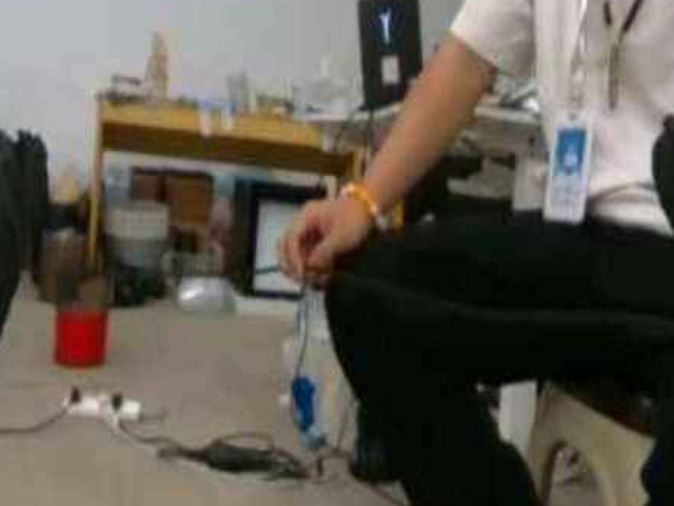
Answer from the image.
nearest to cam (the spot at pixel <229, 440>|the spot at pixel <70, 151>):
the spot at pixel <229, 440>
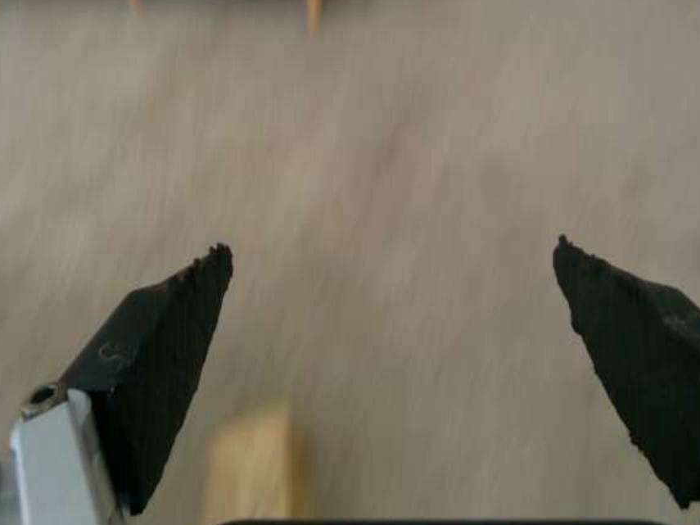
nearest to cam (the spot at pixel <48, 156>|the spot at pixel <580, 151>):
the spot at pixel <580, 151>
